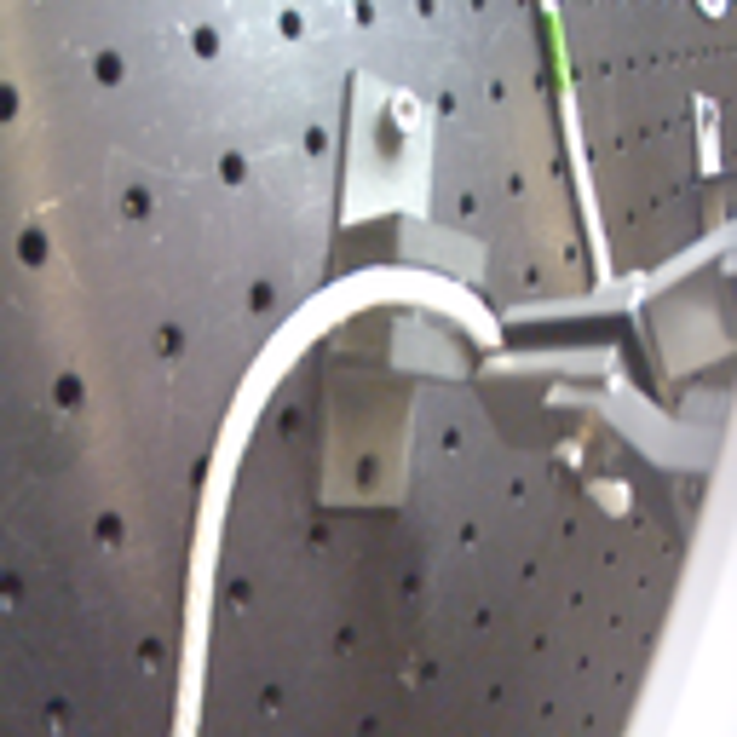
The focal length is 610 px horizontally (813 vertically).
Is pixel (336, 71) at less than 20 cm from the camera?
yes
Can you see whether pixel (20, 60) or pixel (503, 676) is farther from the camera?
pixel (503, 676)
For this image, determine the depth of pixel (618, 647). I need it in centimetres. Leave out the unit.
24.2
How far off is pixel (123, 630) from whoever took this picture in centimetres? Leave out the unit.
12.1
What's the depth to pixel (181, 388) in centimetres? Leave out the unit.
12.9
In this picture, how far from the camera is pixel (647, 555) in centimetres? Leave out the unit.
25.4
